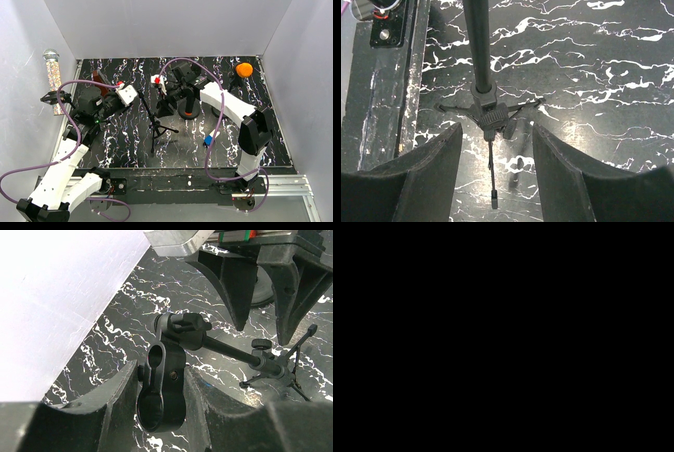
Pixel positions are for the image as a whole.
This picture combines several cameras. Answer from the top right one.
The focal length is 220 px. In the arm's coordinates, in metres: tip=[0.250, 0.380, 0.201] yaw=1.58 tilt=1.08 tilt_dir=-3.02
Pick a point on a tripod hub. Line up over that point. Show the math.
Tripod hub: pixel (490, 114)
Where the gripper would land: (498, 128)
Error right in the picture ≈ -0.004 m
Error up in the picture ≈ 0.010 m
Picture right, in the arm's axes = (cos(yaw), sin(yaw)) = (cos(1.58), sin(1.58)) = (-0.009, 1.000)
Picture up, in the arm's axes = (-sin(yaw), cos(yaw)) = (-1.000, -0.009)
Move = error right × picture right + error up × picture up = -0.004 × (-0.009, 1.000) + 0.010 × (-1.000, -0.009) = (-0.010, -0.004) m
Target = tip + move = (0.250, 0.380) + (-0.010, -0.004) = (0.240, 0.376) m
Distance to move = √((-0.010)² + (-0.004)²) = 0.011 m
Lined up before the move (within 0.02 m)? 0.011 < 0.02, so yes
